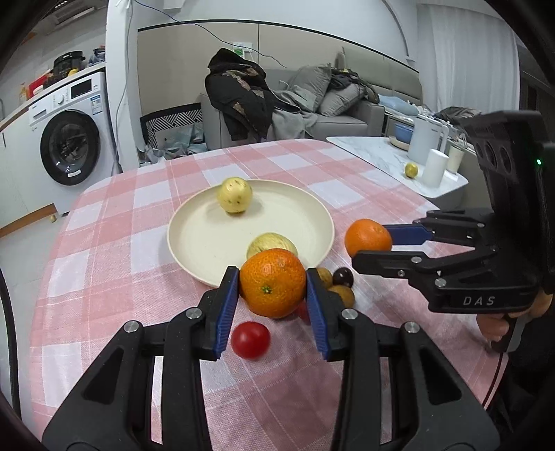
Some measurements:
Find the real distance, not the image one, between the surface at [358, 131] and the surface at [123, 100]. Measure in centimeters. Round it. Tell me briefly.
My estimate is 164 cm.

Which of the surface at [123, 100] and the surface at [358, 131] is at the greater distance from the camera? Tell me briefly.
The surface at [358, 131] sits farther back.

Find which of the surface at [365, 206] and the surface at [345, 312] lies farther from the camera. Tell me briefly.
the surface at [365, 206]

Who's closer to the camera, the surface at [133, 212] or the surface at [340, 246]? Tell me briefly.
It looks like the surface at [340, 246] is nearer.

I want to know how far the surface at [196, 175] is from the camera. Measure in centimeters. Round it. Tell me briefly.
Approximately 40 cm.

